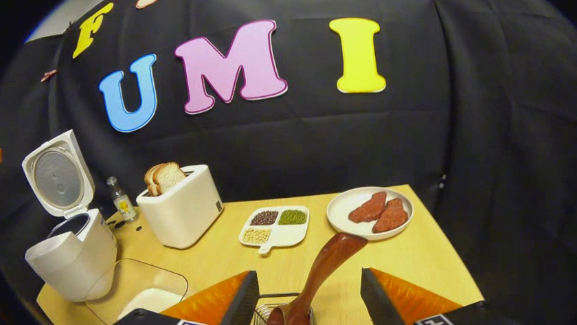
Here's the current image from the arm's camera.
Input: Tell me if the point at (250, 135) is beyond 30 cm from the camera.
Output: Yes.
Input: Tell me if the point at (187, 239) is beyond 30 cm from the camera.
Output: Yes.
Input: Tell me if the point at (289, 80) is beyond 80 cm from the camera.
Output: No.
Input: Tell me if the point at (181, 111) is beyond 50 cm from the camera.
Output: Yes.
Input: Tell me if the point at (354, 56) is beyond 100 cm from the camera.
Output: No.
